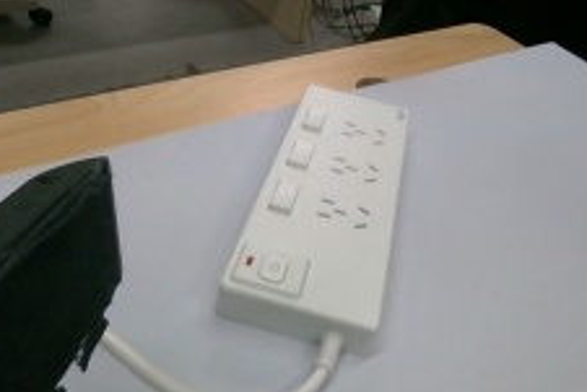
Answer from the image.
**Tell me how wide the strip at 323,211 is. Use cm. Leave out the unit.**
8.5

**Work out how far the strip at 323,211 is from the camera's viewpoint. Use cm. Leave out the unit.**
34.5

